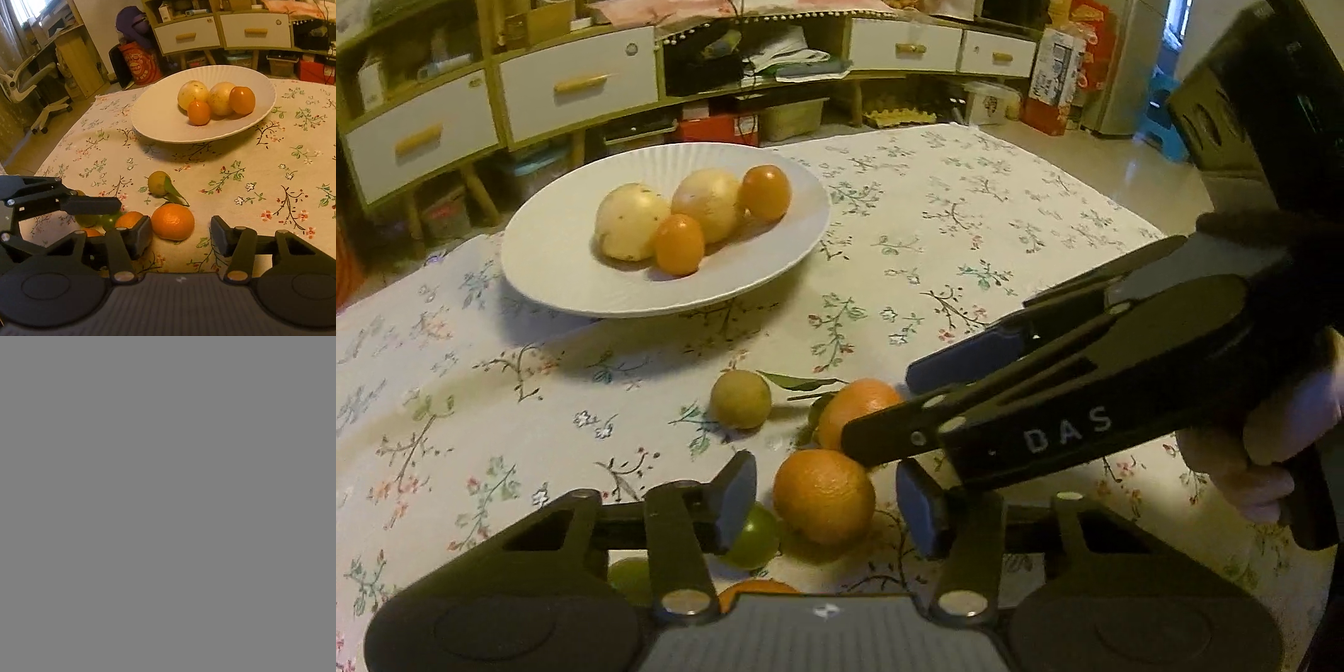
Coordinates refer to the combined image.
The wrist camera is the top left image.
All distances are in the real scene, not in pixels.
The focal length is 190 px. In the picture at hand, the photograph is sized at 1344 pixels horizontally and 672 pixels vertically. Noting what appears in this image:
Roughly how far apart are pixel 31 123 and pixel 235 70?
216.2 cm

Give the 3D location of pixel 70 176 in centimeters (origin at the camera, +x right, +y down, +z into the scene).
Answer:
(-16.7, 1.2, 30.0)

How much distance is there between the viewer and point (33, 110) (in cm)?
163.7

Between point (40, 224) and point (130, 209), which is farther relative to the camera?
point (40, 224)

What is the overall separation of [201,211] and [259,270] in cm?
8.2

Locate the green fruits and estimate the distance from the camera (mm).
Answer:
(108, 221), 186 mm

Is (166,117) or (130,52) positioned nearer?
(166,117)

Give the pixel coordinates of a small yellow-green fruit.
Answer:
(159, 182)

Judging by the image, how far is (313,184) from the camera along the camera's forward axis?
0.497 ft

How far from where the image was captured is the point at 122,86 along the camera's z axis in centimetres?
134.8

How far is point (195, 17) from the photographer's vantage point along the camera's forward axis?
2.631 ft

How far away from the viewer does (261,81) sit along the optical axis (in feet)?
0.80

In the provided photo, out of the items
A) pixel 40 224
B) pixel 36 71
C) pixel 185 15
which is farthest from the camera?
pixel 36 71

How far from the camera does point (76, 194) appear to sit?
6.53 inches

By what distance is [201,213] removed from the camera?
0.597ft

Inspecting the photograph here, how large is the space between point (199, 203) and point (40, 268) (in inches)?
6.31

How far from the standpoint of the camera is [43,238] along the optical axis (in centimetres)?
22.8

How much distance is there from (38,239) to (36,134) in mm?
1895

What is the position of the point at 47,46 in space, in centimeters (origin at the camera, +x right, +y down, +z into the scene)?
(-111.7, -110.6, 122.7)
